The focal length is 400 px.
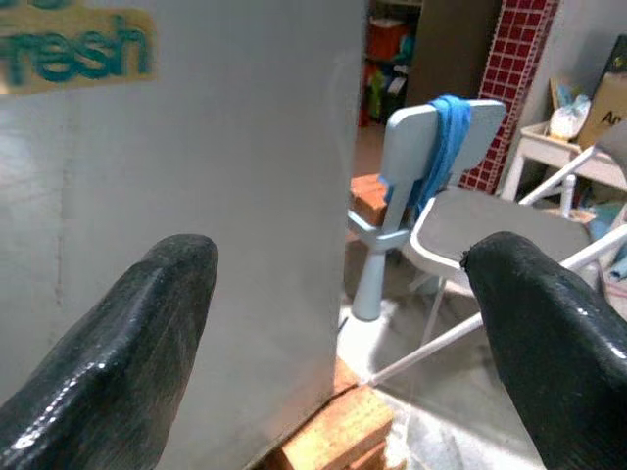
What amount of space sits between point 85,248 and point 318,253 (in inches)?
11.18

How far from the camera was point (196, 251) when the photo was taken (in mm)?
87

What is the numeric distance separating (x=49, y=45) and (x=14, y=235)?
0.406 ft

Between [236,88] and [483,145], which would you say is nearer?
[236,88]

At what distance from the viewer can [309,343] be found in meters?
0.599

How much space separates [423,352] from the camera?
851mm

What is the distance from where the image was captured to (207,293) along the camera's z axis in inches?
3.65

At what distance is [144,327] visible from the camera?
2.52 inches

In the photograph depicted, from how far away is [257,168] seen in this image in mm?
383

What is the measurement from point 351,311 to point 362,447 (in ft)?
1.603

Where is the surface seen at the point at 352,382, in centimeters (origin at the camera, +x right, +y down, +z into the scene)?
(7.7, 29.9, 77.9)

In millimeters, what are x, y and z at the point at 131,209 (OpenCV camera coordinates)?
(-142, -18, 308)

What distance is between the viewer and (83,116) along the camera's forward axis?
0.258 metres

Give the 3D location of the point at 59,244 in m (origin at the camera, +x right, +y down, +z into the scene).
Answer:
(-0.183, 0.009, 0.281)

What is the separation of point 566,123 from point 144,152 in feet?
5.496

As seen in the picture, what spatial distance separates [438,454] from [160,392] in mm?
950

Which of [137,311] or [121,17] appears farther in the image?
[121,17]

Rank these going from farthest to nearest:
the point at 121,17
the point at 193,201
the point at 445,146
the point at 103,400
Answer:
the point at 445,146
the point at 193,201
the point at 121,17
the point at 103,400

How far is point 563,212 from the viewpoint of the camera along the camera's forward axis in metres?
0.971

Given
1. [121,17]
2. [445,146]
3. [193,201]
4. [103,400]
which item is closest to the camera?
[103,400]

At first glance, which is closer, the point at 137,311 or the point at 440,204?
the point at 137,311

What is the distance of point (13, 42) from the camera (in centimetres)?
21.8

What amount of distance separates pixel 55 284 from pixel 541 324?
1.055ft
